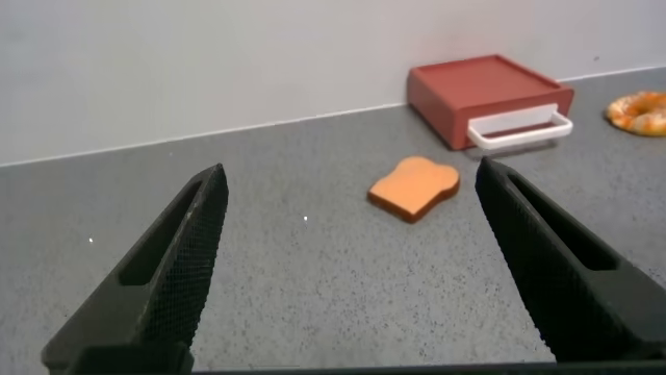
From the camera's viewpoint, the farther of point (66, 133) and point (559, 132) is point (66, 133).
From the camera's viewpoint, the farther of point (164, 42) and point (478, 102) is point (164, 42).
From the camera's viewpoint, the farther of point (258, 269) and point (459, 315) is point (258, 269).
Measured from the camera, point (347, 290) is 370 millimetres away.
